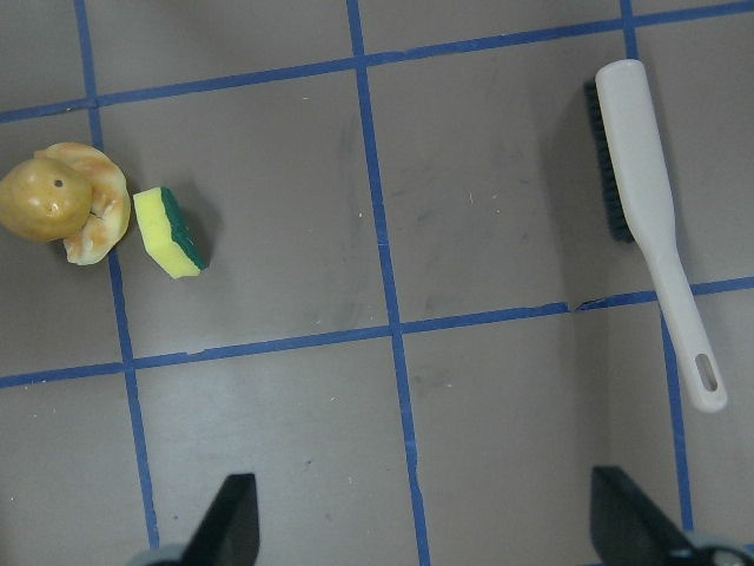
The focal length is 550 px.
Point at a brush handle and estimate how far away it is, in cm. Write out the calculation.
Location: (700, 372)
Endpoints: (660, 254), (712, 410)
Span in the image = sqrt((712 - 660)^2 + (410 - 254)^2) = 164 px
Actual span: about 12.2 cm
Depth = focal length * actual span / span in the image = 550 * 12.2 / 164 = 40.9 cm
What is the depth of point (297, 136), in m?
0.485
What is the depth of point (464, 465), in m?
0.492
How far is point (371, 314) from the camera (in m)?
0.489
